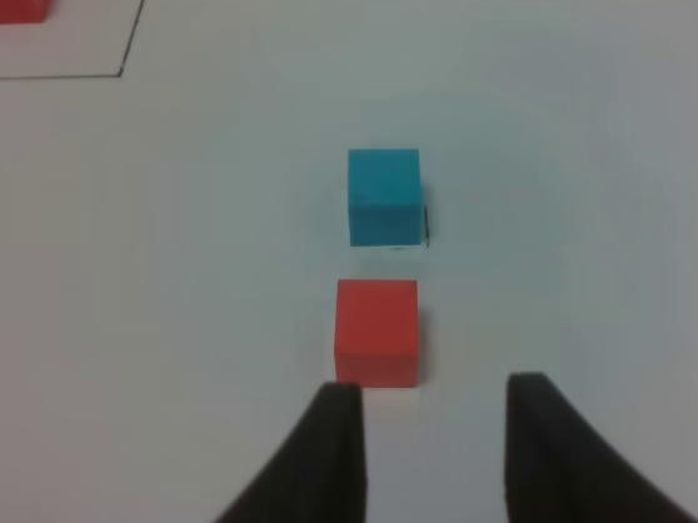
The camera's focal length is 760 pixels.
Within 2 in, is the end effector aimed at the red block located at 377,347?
No.
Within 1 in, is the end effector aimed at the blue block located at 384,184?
No.
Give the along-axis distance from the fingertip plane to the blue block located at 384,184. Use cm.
Approx. 29.6 cm.
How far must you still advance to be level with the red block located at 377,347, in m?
Approx. 0.210 m.
